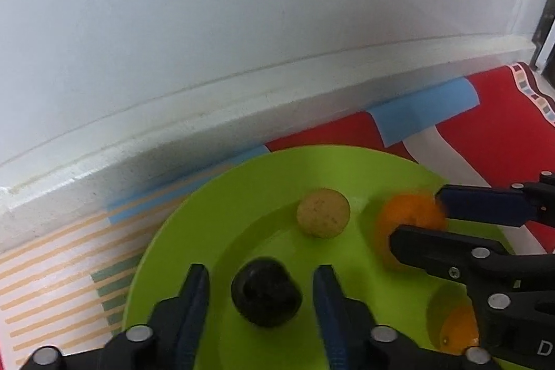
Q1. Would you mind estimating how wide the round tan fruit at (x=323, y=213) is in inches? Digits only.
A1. 1.1

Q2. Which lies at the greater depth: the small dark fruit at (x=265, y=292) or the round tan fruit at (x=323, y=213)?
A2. round tan fruit

